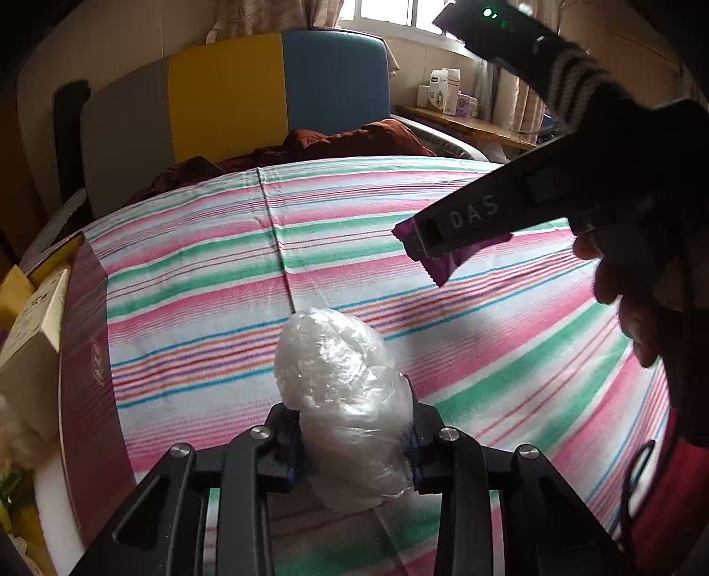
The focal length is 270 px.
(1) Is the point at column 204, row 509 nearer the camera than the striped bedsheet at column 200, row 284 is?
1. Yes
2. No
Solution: 1. Yes
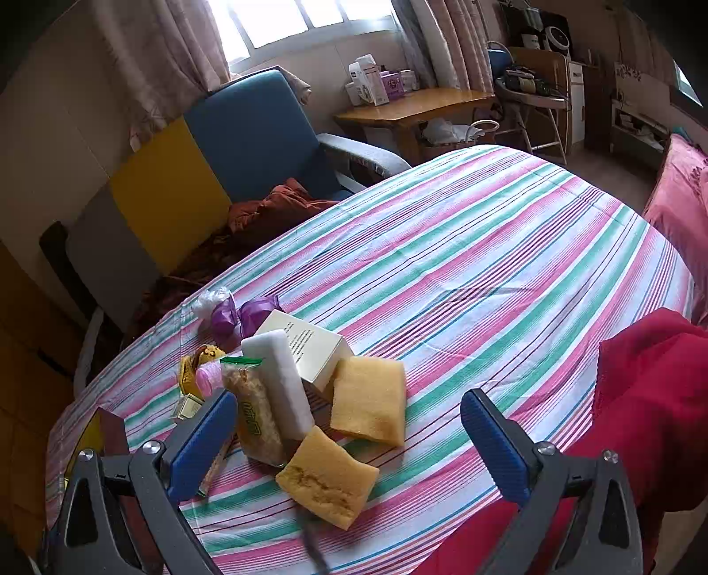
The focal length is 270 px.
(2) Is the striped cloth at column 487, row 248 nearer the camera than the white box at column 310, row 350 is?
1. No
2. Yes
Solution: 1. No
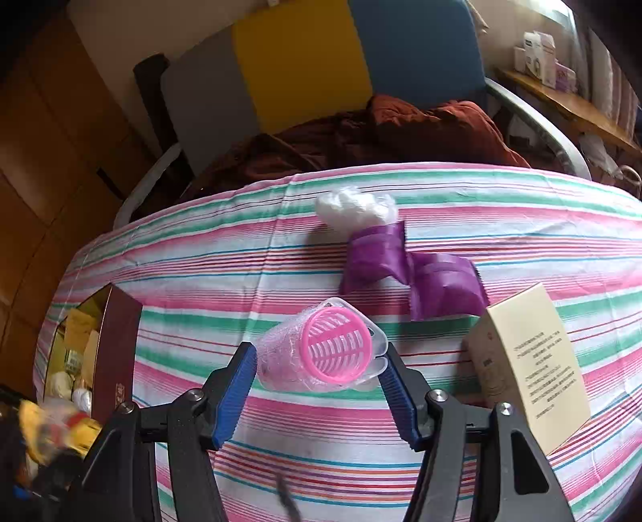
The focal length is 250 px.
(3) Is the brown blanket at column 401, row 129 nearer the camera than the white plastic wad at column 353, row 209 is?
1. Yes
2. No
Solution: 2. No
